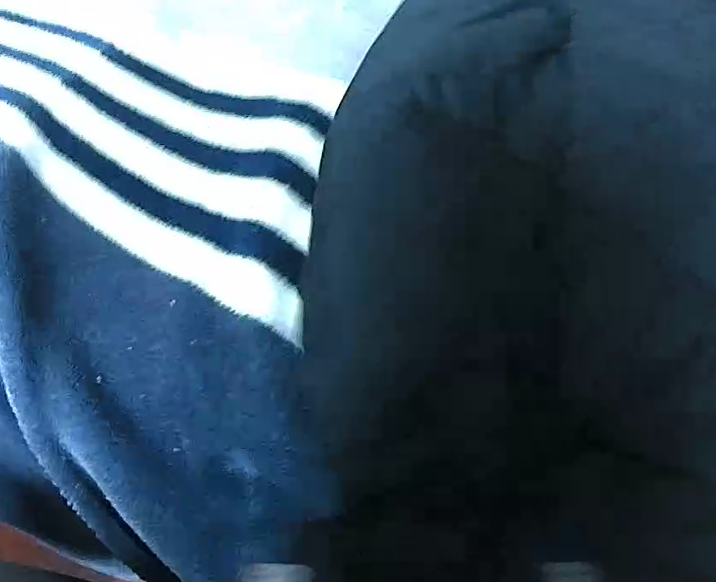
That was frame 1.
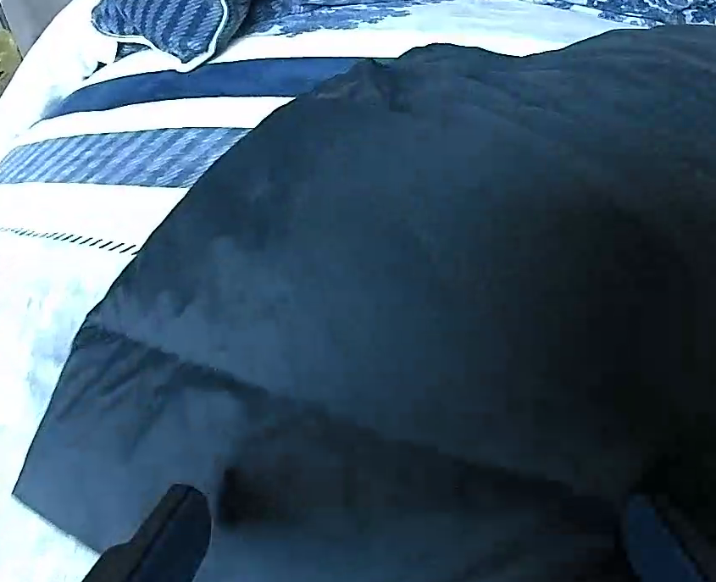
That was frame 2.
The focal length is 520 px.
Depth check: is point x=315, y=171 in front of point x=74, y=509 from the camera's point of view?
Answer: no
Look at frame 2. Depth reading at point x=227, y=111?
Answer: 49.6 centimetres
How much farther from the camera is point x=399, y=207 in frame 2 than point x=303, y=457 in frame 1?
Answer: 4.1 centimetres
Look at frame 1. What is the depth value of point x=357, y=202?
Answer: 14.0 centimetres
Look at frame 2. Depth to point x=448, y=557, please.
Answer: 10.5 centimetres
